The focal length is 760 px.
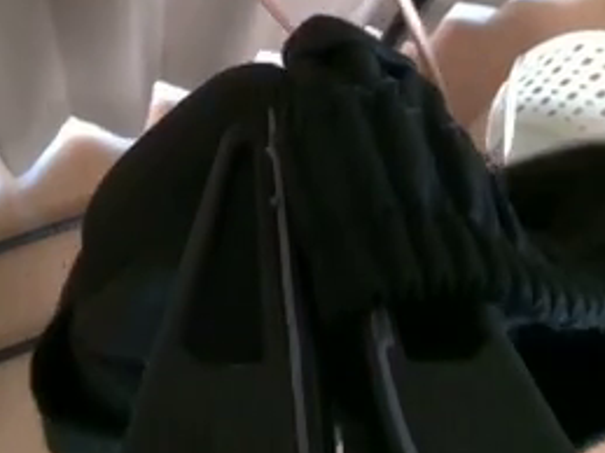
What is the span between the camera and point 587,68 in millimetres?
1267

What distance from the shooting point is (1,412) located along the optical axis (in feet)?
3.73

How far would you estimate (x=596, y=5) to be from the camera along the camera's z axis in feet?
5.30

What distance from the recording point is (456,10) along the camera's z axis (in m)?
1.49

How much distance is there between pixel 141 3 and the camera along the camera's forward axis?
0.91 m

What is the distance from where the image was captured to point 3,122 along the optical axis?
1.00 meters

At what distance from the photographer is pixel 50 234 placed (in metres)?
1.22

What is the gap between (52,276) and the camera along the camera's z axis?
1211mm

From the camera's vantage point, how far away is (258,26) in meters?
1.10

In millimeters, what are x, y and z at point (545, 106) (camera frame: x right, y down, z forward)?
(425, -215, 1369)
